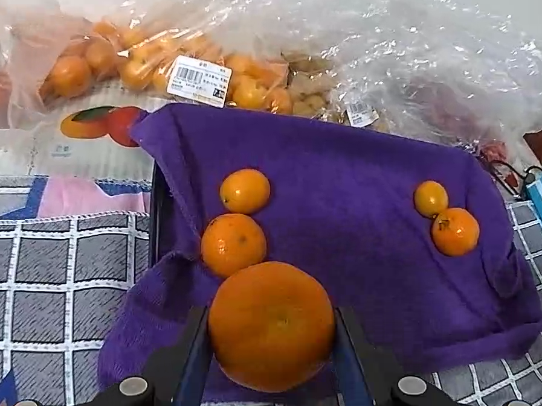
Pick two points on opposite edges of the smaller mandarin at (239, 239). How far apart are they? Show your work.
Physical size ≈ 4.2 cm
Opposite edges: (200, 257), (262, 229)
Size in pixels = sqrt((262 - 200)^2 + (257 - 229)^2) = 68 px
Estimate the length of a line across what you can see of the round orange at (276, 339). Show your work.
Physical size ≈ 4.1 cm
Opposite edges: (253, 264), (292, 389)
Size in pixels = sqrt((292 - 253)^2 + (389 - 264)^2) = 131 px
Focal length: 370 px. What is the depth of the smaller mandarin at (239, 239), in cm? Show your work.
Distance = focal length * physical size / size in pixels = 370 * 4.2 / 68 = 22.9 cm
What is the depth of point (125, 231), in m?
0.236
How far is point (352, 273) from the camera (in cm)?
27.1
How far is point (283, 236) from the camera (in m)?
0.271
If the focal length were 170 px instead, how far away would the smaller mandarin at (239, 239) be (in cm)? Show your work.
Distance = focal length * physical size / size in pixels = 170 * 4.2 / 68 = 10.5 cm
